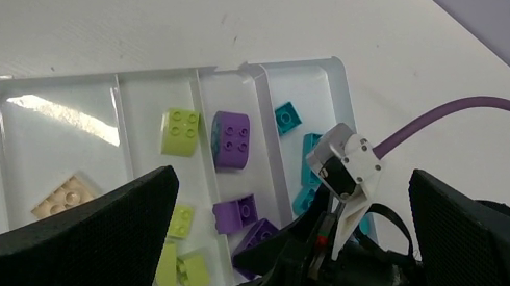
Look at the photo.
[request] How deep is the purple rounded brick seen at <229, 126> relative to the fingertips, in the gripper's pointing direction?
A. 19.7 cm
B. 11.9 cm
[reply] A
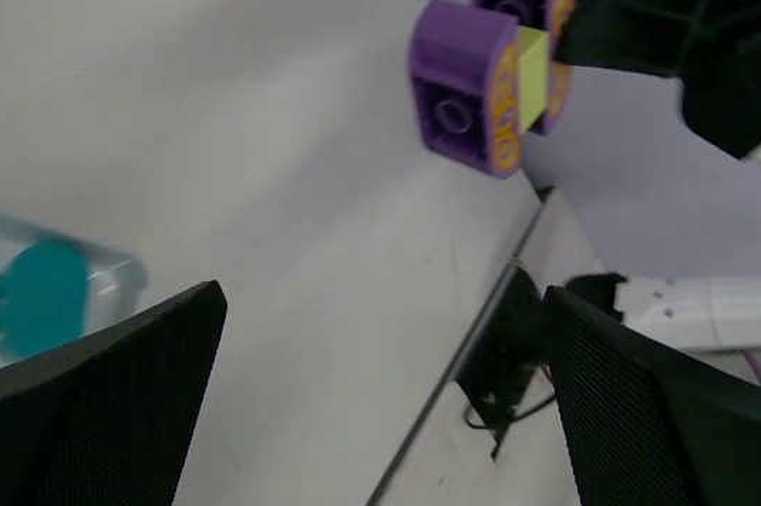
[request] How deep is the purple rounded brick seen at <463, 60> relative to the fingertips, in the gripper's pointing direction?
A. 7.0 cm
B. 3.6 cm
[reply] A
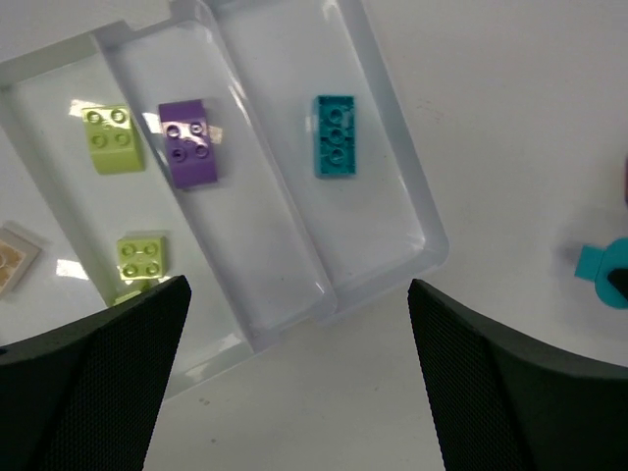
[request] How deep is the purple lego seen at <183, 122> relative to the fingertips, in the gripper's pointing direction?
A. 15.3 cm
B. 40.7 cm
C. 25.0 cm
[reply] A
